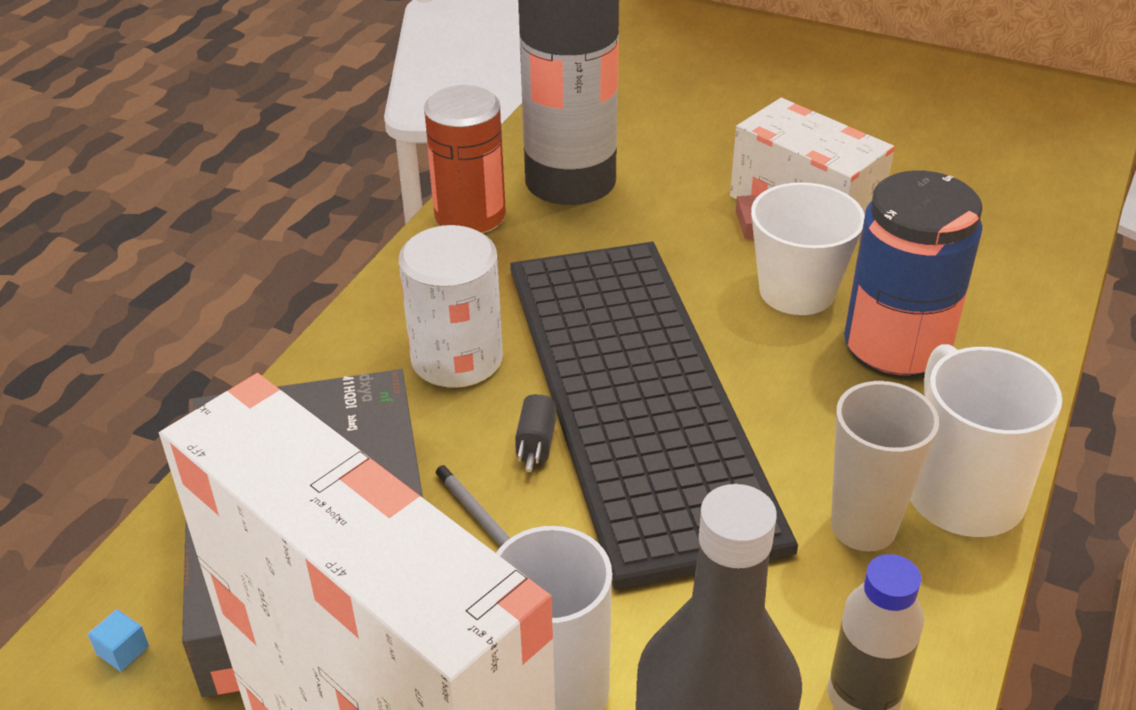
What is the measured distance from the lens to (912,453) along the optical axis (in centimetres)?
80.7

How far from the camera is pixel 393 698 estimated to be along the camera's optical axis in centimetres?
51.7

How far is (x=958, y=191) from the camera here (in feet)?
3.138

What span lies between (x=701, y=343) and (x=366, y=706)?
1.777ft

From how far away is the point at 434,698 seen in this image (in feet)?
1.584

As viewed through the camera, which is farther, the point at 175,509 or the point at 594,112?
the point at 594,112

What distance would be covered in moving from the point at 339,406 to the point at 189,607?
0.621ft

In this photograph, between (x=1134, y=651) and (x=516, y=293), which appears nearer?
(x=516, y=293)

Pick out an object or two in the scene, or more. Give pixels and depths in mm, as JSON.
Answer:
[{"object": "plug", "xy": [535, 429], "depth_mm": 926}, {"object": "jar", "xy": [912, 270], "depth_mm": 942}]

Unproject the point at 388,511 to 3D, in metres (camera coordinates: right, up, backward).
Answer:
(-0.074, -0.064, -0.523)

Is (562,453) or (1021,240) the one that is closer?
(562,453)

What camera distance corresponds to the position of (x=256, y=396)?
1.890 feet

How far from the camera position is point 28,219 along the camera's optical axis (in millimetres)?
2438

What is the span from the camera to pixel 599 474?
916 mm

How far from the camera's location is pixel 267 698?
65.7 centimetres

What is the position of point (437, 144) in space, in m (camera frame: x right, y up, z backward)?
(-0.112, 0.182, -1.102)

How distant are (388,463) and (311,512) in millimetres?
345

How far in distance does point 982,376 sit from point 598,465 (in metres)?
0.279
